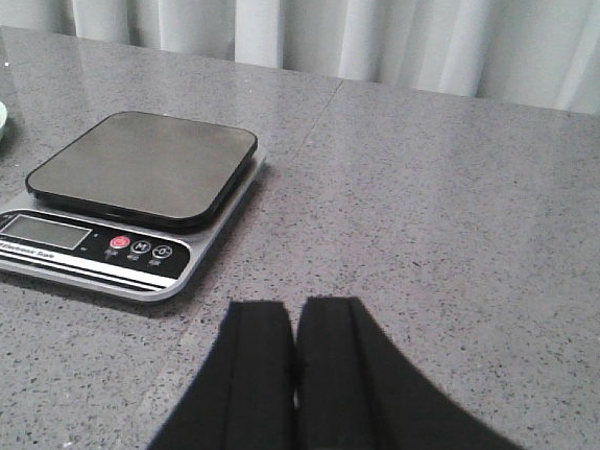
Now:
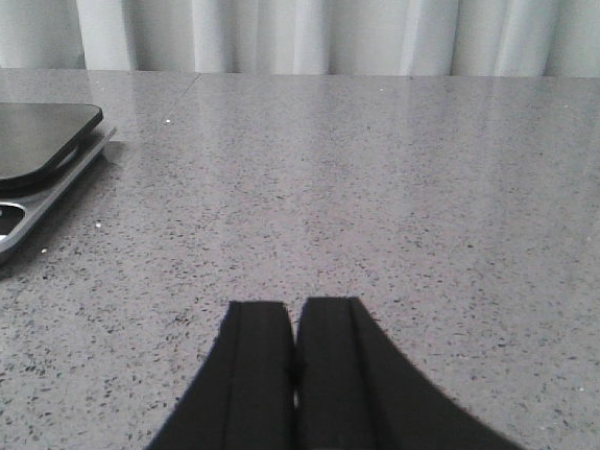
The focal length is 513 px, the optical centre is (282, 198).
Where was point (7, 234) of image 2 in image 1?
[177, 278]
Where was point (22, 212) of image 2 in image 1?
[188, 252]
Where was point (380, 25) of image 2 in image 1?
[544, 52]
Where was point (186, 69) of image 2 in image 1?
[329, 72]
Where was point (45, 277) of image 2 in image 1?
[202, 320]
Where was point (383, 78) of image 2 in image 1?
[536, 111]
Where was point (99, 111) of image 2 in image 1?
[255, 140]
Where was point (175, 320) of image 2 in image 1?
hidden
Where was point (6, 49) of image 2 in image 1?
[167, 32]
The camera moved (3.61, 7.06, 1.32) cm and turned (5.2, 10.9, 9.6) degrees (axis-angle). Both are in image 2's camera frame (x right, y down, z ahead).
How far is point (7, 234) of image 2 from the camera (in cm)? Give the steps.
Same point in image 1: (177, 278)
Lens distortion: small
Without the rotation = (177, 278) rotated by (-5.2, -10.9, -9.6) degrees = (87, 359)
Disparity in y = 359 - 234 = 125 px
Pixels from centre = 359 - 198 = 161 px
Depth = (focal length · move down - pixels from centre · move ahead) / disparity = (513 · 7.06 - 161 · 1.32) / 125 = (3621.78 - 212.52) / 125 = 3409.26 / 125 = 27.3 cm
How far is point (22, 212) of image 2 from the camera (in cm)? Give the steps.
Same point in image 1: (188, 252)
Lens distortion: small
Without the rotation = (188, 252) rotated by (-5.2, -10.9, -9.6) degrees = (96, 328)
Disparity in y = 328 - 212 = 116 px
Pixels from centre = 328 - 198 = 130 px
Depth = (focal length · move down - pixels from centre · move ahead) / disparity = (513 · 7.06 - 130 · 1.32) / 116 = (3621.78 - 171.6) / 116 = 3450.18 / 116 = 29.7 cm
